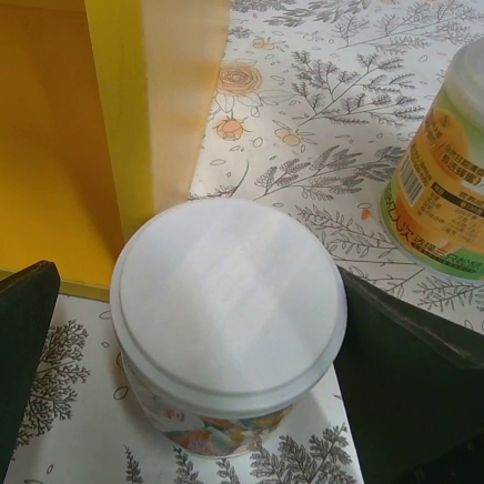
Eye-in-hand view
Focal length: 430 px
The white lid at (229, 301) lies to the gripper's right.
The distance separating the pale-lidded can at (463, 200) from the fingertips is 5 inches.
